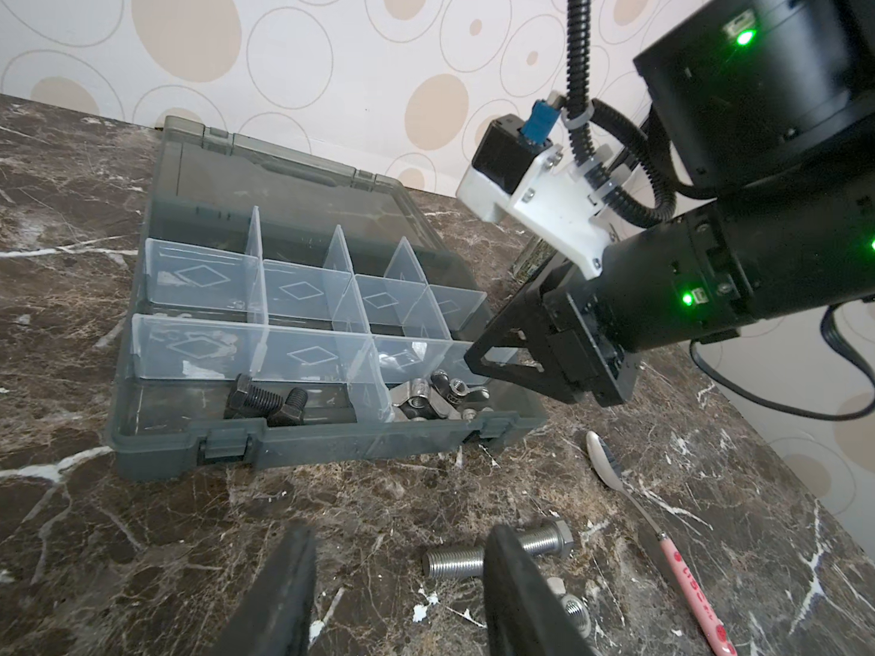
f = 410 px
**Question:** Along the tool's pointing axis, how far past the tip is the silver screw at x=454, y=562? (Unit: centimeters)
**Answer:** 10.1 cm

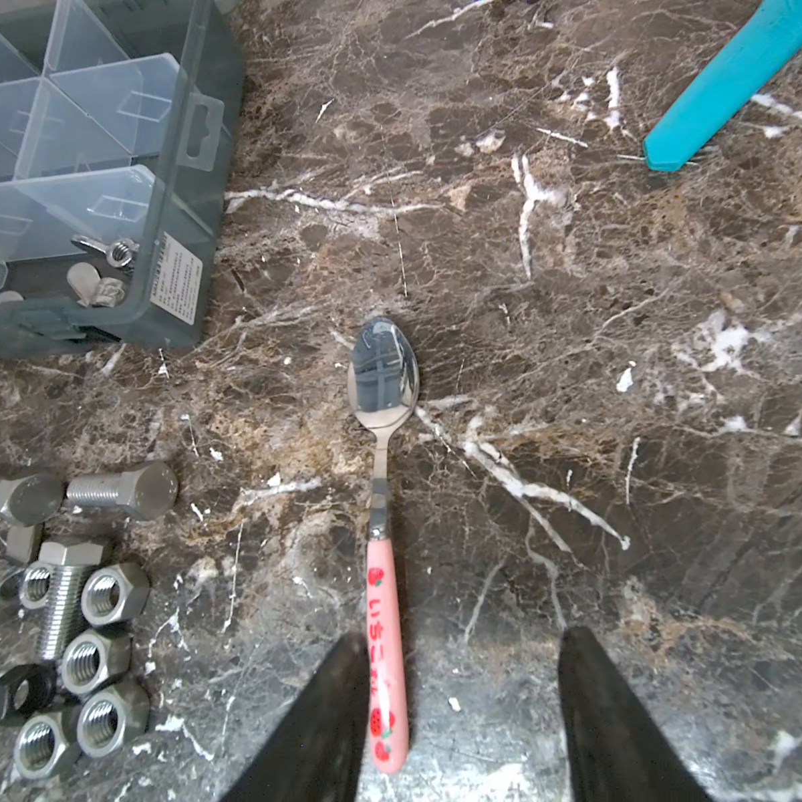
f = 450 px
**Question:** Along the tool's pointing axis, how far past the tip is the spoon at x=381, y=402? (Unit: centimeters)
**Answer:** 11.8 cm

